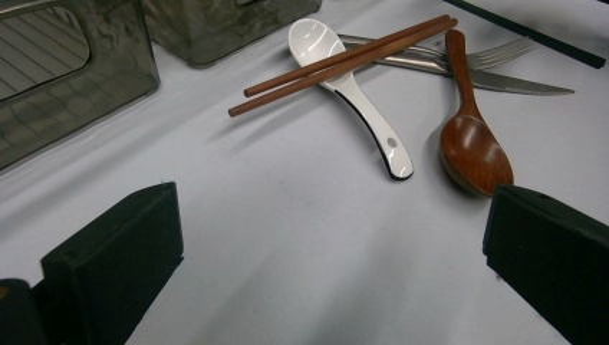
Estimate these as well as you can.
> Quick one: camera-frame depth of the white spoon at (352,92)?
Around 195 millimeters.
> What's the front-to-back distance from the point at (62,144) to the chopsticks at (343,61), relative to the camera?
Around 54 millimeters.
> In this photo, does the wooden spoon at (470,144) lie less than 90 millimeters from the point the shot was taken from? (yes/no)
No.
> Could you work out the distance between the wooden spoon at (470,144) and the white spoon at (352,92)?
Around 75 millimeters.
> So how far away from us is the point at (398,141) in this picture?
Around 176 millimeters.
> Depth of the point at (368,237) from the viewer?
Around 148 millimeters.
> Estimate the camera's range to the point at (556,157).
Around 204 millimeters.
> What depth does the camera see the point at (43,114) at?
Around 143 millimeters.
